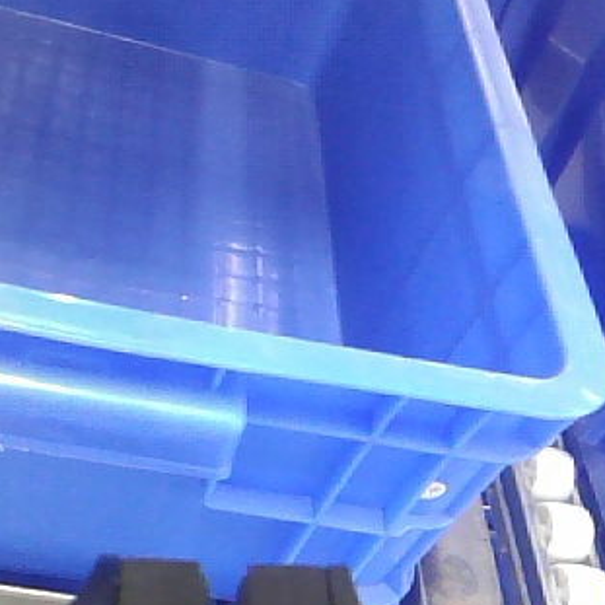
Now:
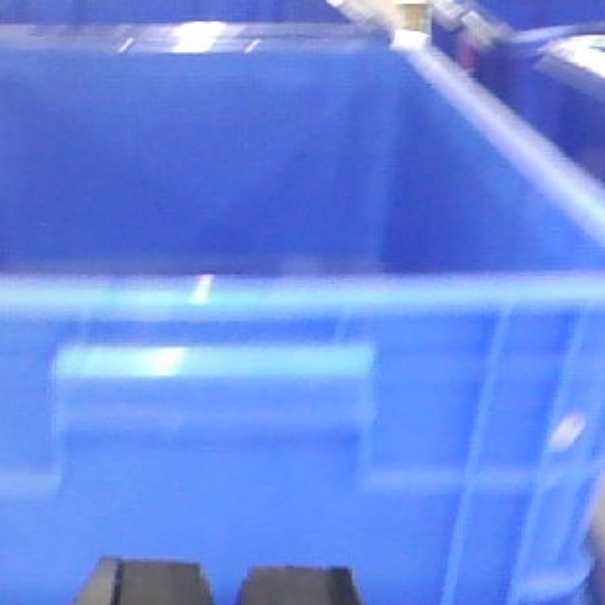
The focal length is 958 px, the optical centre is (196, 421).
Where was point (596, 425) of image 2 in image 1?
[458, 491]
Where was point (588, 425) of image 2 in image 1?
[450, 491]
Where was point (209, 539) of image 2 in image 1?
[26, 523]
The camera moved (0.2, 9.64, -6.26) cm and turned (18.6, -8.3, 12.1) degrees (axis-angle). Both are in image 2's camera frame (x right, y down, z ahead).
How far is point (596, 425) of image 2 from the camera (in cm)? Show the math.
Match in image 1: (458, 491)
Lens distortion: small
With the camera's turn undone = (458, 491) rotated by (-18.6, 8.3, -12.1) degrees = (686, 752)
Shift in y = 752 - 425 = 327 px
Pixels from centre = 752 - 421 = 331 px
Depth = (focal length * move down - pixels from centre * move ahead) / shift = (958 * 9.64 - 331 * (-6.26)) / 327 = (9235.12 - (-2072.06)) / 327 = 11307.18 / 327 = 34.6 cm
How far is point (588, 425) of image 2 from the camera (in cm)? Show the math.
Match in image 1: (450, 491)
Lens distortion: small
With the camera's turn undone = (450, 491) rotated by (-18.6, 8.3, -12.1) degrees = (677, 754)
Shift in y = 754 - 425 = 329 px
Pixels from centre = 754 - 421 = 333 px
Depth = (focal length * move down - pixels from centre * move ahead) / shift = (958 * 9.64 - 333 * (-6.26)) / 329 = (9235.12 - (-2084.58)) / 329 = 11319.7 / 329 = 34.4 cm
